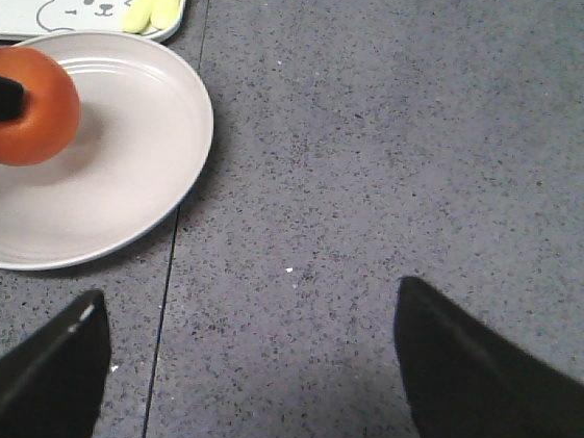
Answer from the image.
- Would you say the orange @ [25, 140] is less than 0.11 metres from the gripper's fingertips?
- no
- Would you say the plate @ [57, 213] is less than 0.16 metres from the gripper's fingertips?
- no
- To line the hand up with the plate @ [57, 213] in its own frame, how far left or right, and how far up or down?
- left 0.124 metres, down 0.063 metres
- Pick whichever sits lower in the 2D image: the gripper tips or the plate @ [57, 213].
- the gripper tips
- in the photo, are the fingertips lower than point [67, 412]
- no
